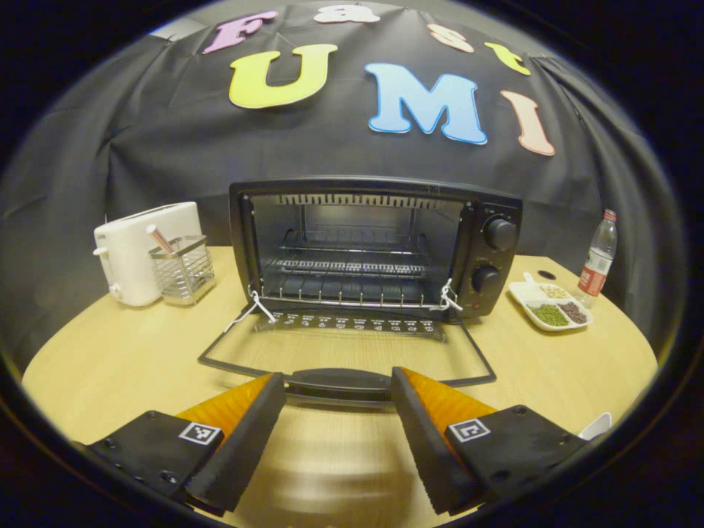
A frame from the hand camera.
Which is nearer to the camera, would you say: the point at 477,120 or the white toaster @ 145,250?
the white toaster @ 145,250

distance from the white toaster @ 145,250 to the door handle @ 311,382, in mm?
367 mm

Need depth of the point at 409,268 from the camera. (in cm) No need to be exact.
39 cm

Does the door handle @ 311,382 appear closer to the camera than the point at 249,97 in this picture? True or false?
true

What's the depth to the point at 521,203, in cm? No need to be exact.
22 cm

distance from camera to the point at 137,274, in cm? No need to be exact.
27 cm

